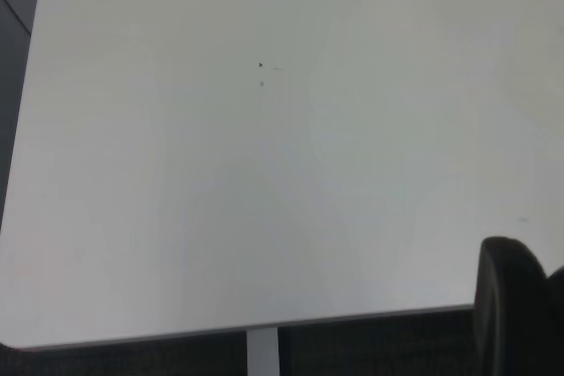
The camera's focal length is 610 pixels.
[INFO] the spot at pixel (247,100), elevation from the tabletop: 0.0 inches
